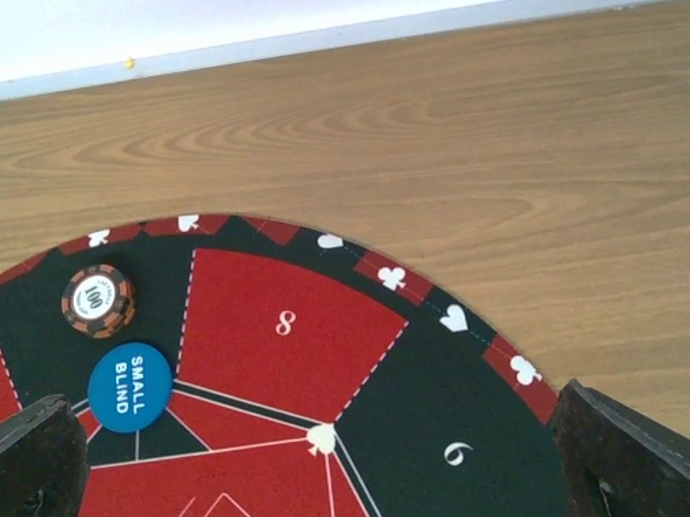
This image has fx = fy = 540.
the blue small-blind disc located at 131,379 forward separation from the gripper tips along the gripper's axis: 15.9 centimeters.
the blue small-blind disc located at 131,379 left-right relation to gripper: Left.
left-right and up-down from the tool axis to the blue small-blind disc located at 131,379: Left 10.4 centimeters, down 12.9 centimeters.
